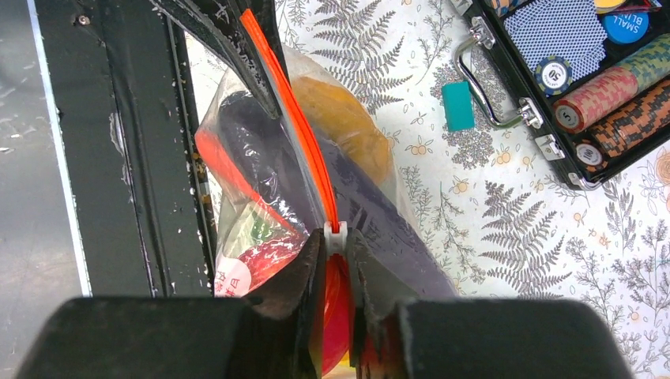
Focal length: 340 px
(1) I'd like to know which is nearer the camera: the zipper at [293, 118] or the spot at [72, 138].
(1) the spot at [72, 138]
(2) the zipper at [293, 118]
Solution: 2
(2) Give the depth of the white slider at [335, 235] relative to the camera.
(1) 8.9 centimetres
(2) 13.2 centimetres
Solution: 2
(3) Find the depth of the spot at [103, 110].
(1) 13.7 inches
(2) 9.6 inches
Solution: 1
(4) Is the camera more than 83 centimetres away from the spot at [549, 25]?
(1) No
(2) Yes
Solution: 1
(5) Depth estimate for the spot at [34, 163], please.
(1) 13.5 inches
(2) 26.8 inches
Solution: 1
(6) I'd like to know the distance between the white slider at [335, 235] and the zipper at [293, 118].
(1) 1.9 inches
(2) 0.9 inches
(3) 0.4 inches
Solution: 1
